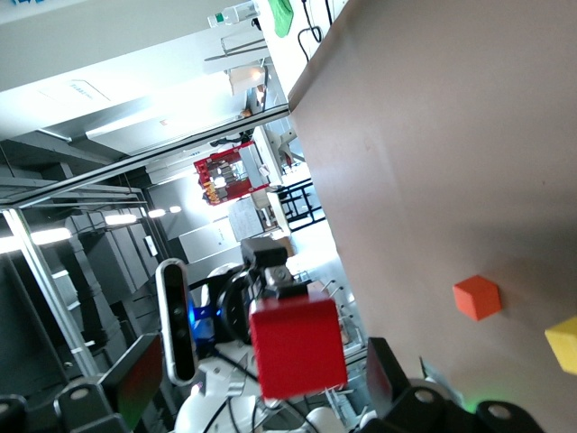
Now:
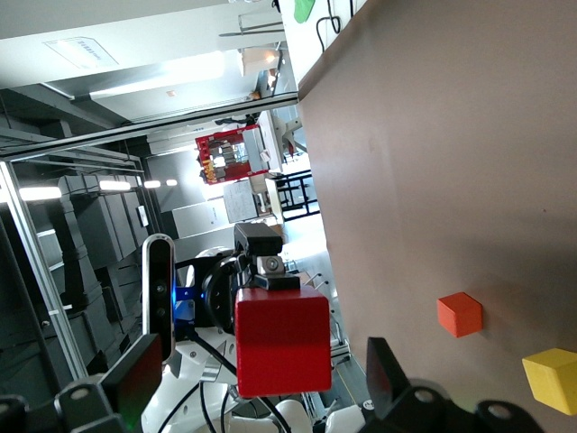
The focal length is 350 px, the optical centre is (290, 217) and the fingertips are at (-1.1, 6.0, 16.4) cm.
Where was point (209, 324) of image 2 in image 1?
[229, 339]
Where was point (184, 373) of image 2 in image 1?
[210, 390]
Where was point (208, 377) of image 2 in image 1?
[234, 391]
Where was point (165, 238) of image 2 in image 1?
[176, 262]
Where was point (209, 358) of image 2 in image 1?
[233, 372]
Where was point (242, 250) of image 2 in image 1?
[250, 264]
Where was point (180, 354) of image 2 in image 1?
[204, 372]
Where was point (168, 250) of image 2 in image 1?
[180, 273]
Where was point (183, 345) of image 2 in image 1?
[206, 363]
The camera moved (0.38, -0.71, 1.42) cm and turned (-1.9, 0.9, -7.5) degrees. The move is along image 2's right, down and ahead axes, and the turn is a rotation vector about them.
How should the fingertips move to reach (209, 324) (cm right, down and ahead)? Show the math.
Same point in image 1: (229, 339)
Lens distortion: small
With the camera's turn undone = (229, 339) rotated by (1.9, -0.9, 7.5) degrees = (209, 317)
Parallax in y = 317 - 324 = -7 px, too small to triangulate
Depth by eye ≈ 35.7 cm
Right of the camera = (x - centre x) · depth / focal length = (209 - 290) · 35.7 / 350 = -8.3 cm
Down from the camera = (y - centre y) · depth / focal length = (324 - 217) · 35.7 / 350 = 10.9 cm
From the fingertips = (right, down, depth) - fingertips = (-8.3, 10.9, 35.7) - (-1.1, 6.0, 16.4) = (-7.2, 4.9, 19.3) cm
Between the fingers? no
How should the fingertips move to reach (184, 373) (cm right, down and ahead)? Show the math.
Same point in image 1: (210, 390)
Lens distortion: small
With the camera's turn undone = (210, 390) rotated by (1.9, -0.9, 7.5) degrees = (185, 364)
Parallax in y = 364 - 373 = -9 px, too small to triangulate
Depth by eye ≈ 37.5 cm
Right of the camera ≈ -11.5 cm
Down from the camera ≈ 16.8 cm
From the fingertips = (right, down, depth) - fingertips = (-11.5, 16.8, 37.5) - (-1.1, 6.0, 16.4) = (-10.4, 10.8, 21.1) cm
Between the fingers? no
